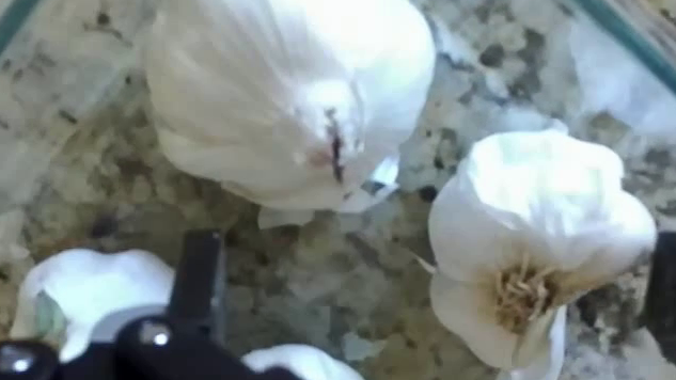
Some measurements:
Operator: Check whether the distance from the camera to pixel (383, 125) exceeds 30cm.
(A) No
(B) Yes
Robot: (A) No
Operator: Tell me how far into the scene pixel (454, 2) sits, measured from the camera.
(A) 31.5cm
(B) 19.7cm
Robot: (B) 19.7cm
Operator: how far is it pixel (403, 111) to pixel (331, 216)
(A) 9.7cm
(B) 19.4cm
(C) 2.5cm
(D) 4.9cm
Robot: (D) 4.9cm
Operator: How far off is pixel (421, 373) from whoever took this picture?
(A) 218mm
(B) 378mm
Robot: (A) 218mm
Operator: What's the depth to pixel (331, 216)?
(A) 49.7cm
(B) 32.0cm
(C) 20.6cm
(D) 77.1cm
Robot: (C) 20.6cm
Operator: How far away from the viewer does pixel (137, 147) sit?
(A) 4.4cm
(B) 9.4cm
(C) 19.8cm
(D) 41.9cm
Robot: (C) 19.8cm
